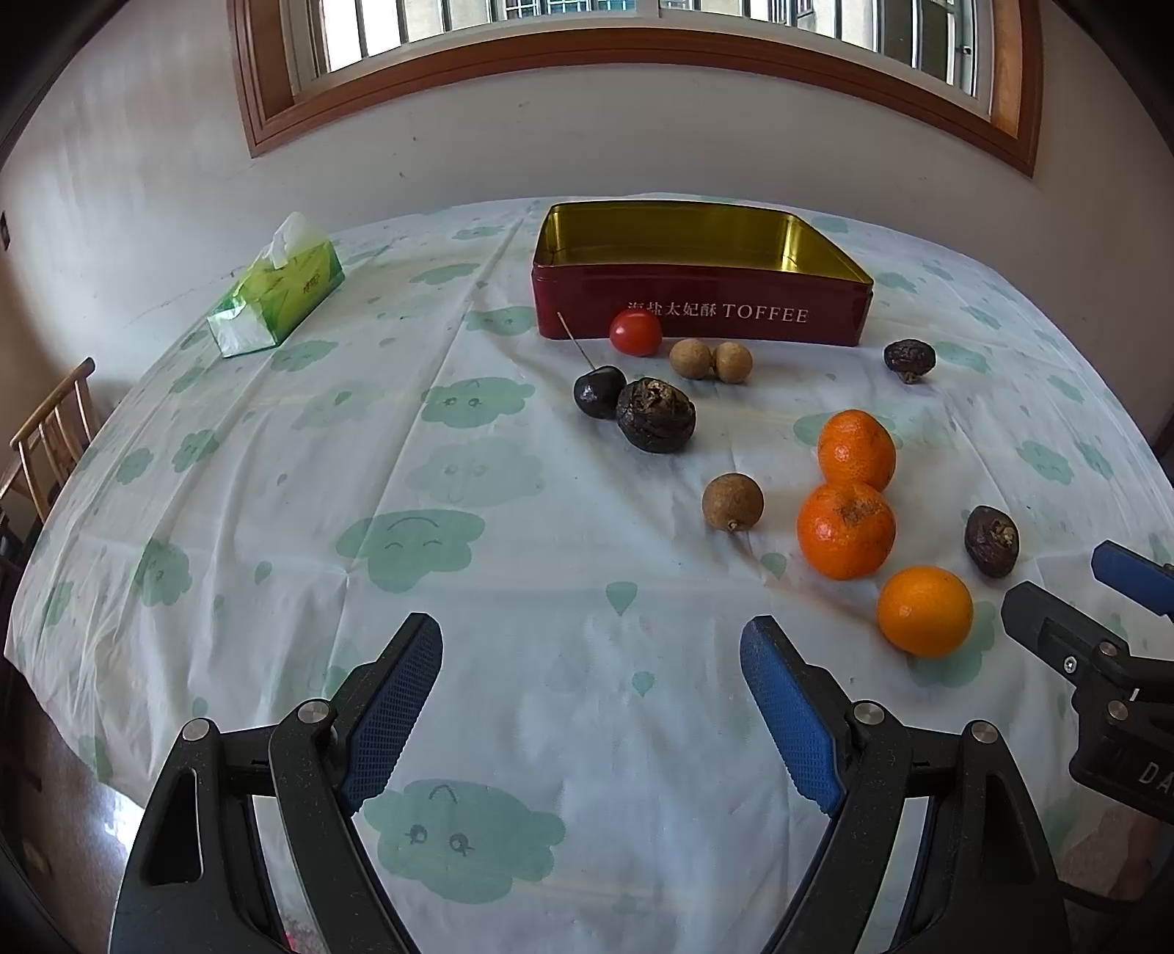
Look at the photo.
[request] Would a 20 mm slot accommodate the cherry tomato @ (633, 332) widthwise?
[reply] no
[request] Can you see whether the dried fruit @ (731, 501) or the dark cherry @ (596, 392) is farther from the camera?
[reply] the dark cherry
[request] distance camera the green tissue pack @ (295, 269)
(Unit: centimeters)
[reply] 33.3 cm
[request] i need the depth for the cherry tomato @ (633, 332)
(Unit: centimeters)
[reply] 25.0 cm
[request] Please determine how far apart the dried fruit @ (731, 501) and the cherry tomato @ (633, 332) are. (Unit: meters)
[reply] 0.130 m
